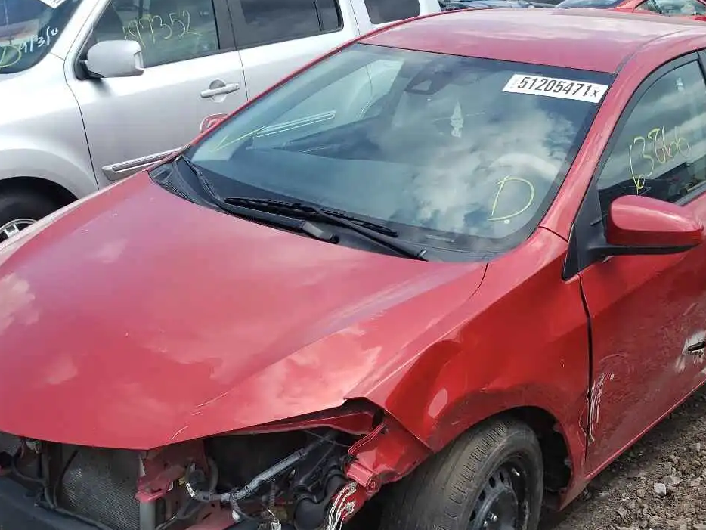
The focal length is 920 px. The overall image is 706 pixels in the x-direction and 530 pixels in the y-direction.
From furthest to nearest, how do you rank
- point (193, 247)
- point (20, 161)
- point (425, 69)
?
point (20, 161) > point (425, 69) > point (193, 247)

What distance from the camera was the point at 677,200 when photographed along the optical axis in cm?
330

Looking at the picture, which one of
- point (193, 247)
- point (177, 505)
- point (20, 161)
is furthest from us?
point (20, 161)

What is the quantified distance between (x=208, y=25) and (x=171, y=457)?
4050 mm

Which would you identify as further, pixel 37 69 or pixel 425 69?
pixel 37 69

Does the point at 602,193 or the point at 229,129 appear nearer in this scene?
the point at 602,193

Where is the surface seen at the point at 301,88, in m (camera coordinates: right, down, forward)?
(-0.21, -0.72, 3.87)

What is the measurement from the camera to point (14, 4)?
555 cm

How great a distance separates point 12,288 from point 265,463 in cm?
110

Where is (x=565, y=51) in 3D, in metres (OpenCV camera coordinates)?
(0.78, -0.78, 3.40)

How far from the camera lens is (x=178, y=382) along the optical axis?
2354 millimetres

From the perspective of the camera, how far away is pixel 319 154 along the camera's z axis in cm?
334

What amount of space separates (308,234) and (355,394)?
31.3 inches

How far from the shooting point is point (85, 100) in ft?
17.1

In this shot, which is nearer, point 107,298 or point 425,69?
point 107,298

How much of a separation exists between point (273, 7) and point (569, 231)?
153 inches

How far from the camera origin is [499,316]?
258 cm

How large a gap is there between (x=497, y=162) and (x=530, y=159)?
0.11 metres

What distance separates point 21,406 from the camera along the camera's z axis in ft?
7.97

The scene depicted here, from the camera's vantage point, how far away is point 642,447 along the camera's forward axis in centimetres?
395

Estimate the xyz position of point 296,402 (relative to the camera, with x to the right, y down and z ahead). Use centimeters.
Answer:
(-14, 34, 226)

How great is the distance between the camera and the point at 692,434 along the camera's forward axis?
4051 millimetres

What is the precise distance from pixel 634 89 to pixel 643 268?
0.63m
